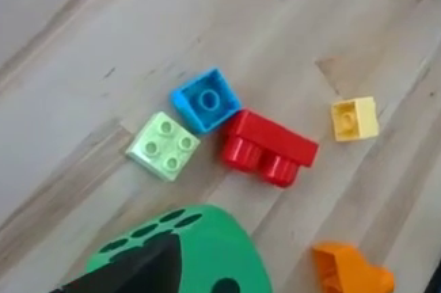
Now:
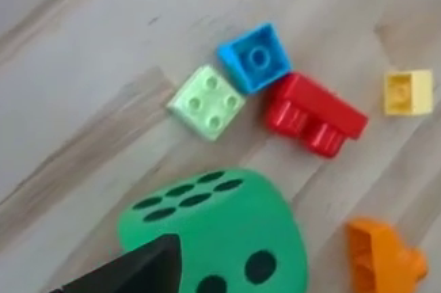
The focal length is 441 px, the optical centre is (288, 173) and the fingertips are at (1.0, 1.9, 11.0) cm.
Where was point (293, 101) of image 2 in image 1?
[245, 136]
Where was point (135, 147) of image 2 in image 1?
[98, 193]
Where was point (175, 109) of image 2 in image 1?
[134, 154]
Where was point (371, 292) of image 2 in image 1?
out of view
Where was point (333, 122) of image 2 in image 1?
[285, 153]
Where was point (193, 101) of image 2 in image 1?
[149, 145]
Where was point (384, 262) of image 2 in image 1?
[351, 282]
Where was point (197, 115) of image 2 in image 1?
[154, 158]
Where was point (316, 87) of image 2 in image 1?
[266, 122]
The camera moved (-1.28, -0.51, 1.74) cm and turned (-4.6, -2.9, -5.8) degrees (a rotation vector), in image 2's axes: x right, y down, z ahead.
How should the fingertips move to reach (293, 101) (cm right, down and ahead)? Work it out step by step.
Same point in image 1: (245, 136)
Lens distortion: small
Corrected for the turn = (245, 136) rotated by (4.6, 2.9, 5.8) degrees = (273, 97)
Parallax in x = 273 − 293 = -20 px
Pixels from centre = 273 − 288 = -15 px
Depth = (focal length × move right − pixels from centre × move ahead) ÷ parallax = (441 × (-1.28) − (-15) × 1.74) ÷ (-20) = (-564.48 − (-26.1)) ÷ (-20) = -538.38 ÷ (-20) = 26.9 cm
Right of the camera = (x − centre x) × depth ÷ focal length = (293 − 288) × 26.9 ÷ 441 = 0.3 cm
Down from the camera = (y − centre y) × depth ÷ focal length = (101 − 173) × 26.9 ÷ 441 = -4.4 cm
Offset = (right, down, depth) − fingertips = (0.3, -4.4, 26.9) − (1.0, 1.9, 11.0) = (-0.7, -6.3, 15.9) cm
Between the fingers? no
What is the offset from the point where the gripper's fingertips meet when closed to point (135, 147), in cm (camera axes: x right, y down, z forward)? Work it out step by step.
Same point in image 1: (98, 193)
Lens distortion: small
Corrected for the turn = (98, 193) rotated by (4.6, 2.9, 5.8) degrees = (124, 140)
Parallax in x = 124 − 135 = -11 px
Pixels from centre = 124 − 288 = -164 px
Depth = (focal length × move right − pixels from centre × move ahead) ÷ parallax = (441 × (-1.28) − (-164) × 1.74) ÷ (-11) = (-564.48 − (-285.36)) ÷ (-11) = -279.12 ÷ (-11) = 25.4 cm
Right of the camera = (x − centre x) × depth ÷ focal length = (135 − 288) × 25.4 ÷ 441 = -8.8 cm
Down from the camera = (y − centre y) × depth ÷ focal length = (147 − 173) × 25.4 ÷ 441 = -1.5 cm
Offset = (right, down, depth) − fingertips = (-8.8, -1.5, 25.4) − (1.0, 1.9, 11.0) = (-9.8, -3.4, 14.4) cm
Between the fingers? no
